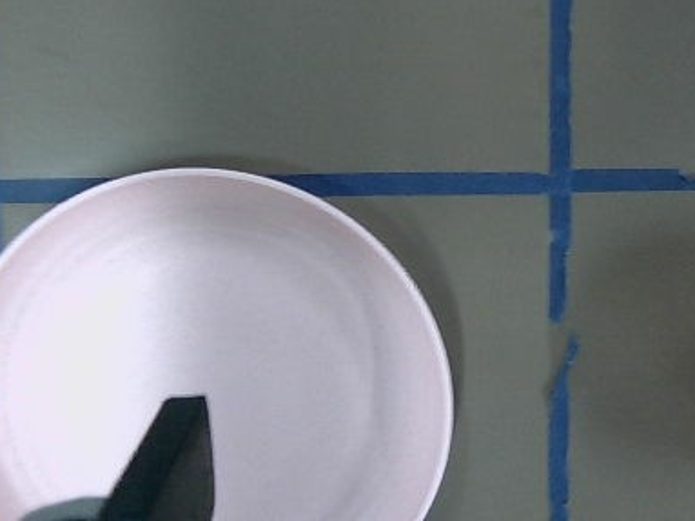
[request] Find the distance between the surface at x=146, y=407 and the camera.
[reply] Approximately 0.342 meters.
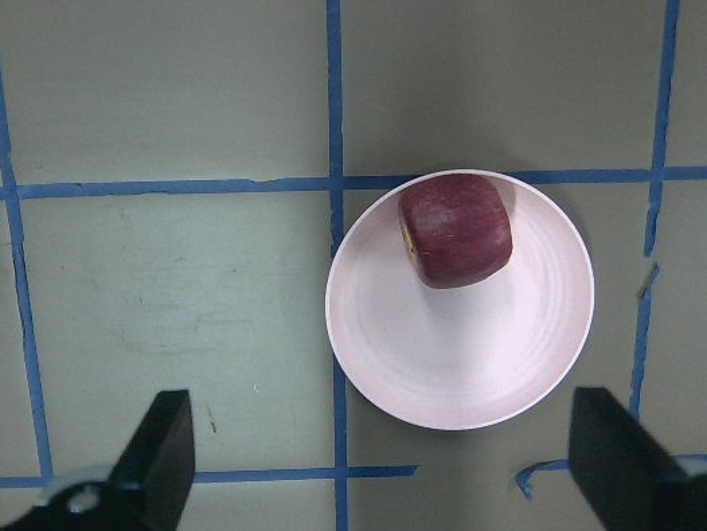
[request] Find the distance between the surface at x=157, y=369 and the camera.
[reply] Approximately 0.491 meters.
